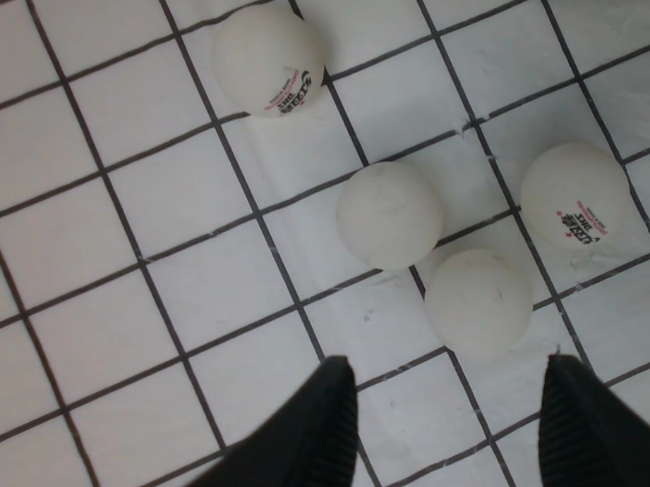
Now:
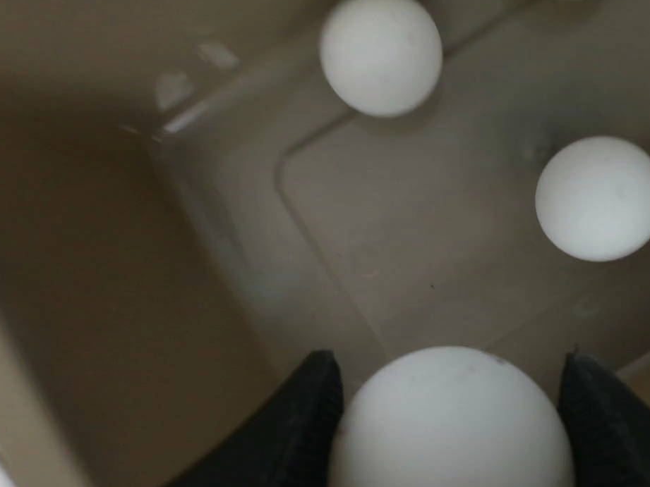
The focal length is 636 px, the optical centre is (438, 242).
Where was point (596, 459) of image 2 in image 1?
on the gripper
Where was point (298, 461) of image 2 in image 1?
on the gripper
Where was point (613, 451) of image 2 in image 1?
on the gripper
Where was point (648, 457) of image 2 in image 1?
on the gripper
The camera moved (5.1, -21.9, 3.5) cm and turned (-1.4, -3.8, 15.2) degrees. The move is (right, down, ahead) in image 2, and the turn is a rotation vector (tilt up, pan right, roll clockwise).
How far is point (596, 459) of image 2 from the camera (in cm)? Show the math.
Match in image 1: it moves with the camera, so can't triangulate
Depth by eye: about 9.6 cm
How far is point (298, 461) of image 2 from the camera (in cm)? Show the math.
Match in image 1: it moves with the camera, so can't triangulate
Depth by eye: about 8.7 cm
